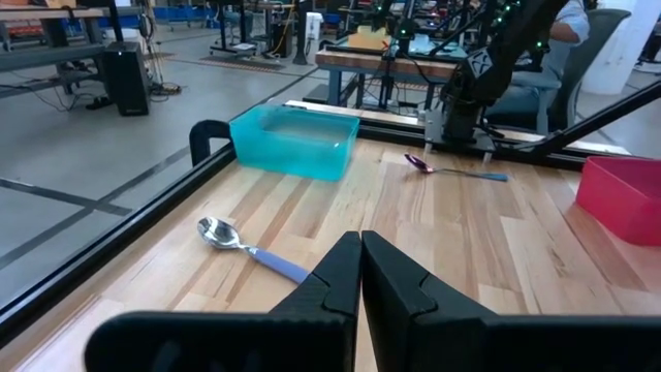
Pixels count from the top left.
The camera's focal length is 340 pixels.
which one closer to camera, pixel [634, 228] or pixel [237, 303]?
Pixel [237, 303]

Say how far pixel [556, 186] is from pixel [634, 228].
6 inches

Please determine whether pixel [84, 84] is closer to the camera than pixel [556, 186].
No

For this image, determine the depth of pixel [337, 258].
3 inches

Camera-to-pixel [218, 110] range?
129 inches

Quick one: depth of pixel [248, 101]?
140 inches

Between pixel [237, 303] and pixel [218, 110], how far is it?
129 inches

